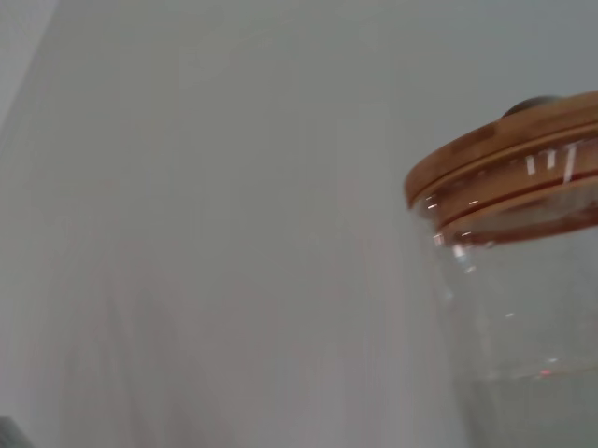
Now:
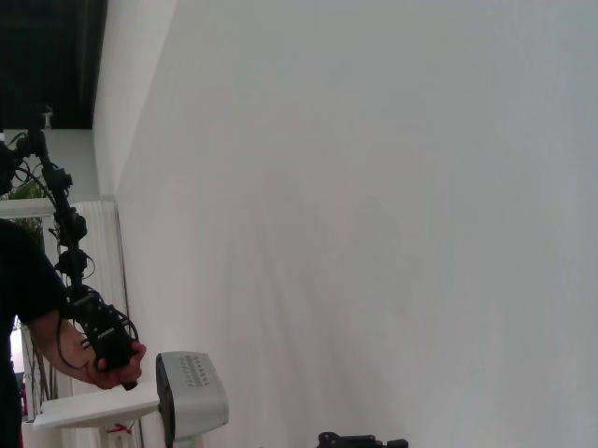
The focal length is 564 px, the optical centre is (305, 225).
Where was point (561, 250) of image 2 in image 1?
[385, 315]
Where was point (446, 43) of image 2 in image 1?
[291, 134]
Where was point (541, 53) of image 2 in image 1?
[367, 150]
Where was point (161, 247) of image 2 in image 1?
out of view
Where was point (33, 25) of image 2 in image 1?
out of view
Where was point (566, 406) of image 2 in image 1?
out of view
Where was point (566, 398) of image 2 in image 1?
out of view
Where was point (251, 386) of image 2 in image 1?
out of view
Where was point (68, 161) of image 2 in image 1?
out of view
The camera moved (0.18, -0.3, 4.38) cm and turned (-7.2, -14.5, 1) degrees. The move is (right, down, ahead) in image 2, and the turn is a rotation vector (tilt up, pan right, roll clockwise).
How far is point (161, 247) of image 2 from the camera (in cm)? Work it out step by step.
Same point in image 1: out of view, so can't triangulate
Estimated depth ≈ 183.9 cm
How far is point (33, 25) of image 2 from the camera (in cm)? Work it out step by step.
Same point in image 1: out of view, so can't triangulate
Estimated depth ≈ 405.9 cm
